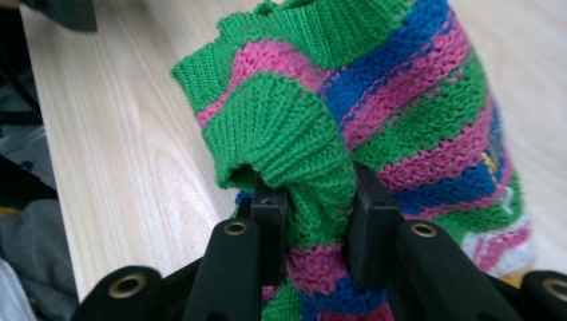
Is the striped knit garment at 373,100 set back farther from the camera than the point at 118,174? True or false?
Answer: False
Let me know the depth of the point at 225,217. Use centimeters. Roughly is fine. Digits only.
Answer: 15
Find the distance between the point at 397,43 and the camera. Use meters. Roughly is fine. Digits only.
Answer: 0.08
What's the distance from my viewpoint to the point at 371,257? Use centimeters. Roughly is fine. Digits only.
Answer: 7
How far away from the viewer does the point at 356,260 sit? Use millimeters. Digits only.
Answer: 78
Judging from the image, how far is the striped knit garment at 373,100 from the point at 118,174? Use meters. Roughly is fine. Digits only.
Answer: 0.15
